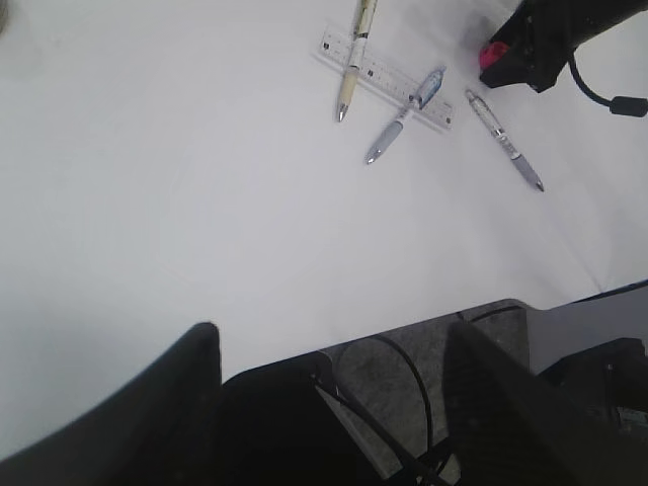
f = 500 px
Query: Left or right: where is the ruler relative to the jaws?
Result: right
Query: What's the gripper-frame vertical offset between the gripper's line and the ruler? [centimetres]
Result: up: 3.3 cm
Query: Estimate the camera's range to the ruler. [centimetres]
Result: roughly 49.9 cm
